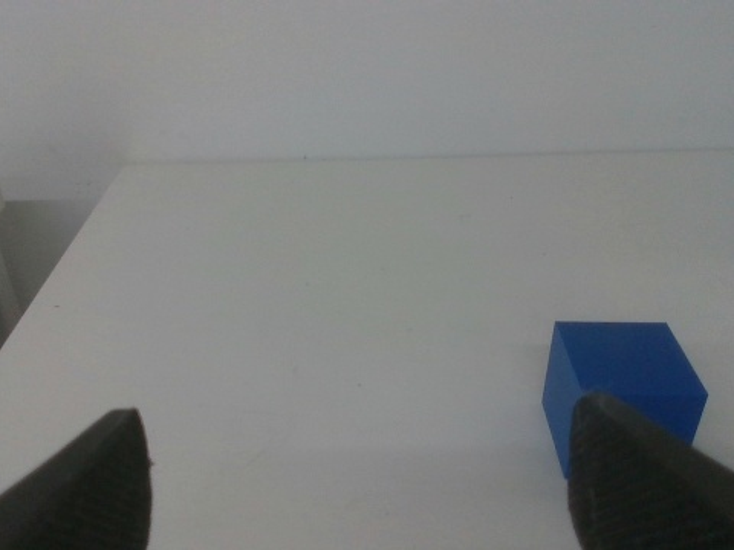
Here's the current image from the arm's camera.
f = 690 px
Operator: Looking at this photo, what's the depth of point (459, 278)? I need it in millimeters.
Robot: 461 mm
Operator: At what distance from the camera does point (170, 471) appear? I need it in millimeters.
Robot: 324 mm
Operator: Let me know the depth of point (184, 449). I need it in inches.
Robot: 13.2 in
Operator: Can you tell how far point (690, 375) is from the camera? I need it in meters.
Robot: 0.293 m
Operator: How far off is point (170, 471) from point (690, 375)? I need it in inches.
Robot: 9.2 in
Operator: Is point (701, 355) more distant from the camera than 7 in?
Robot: yes
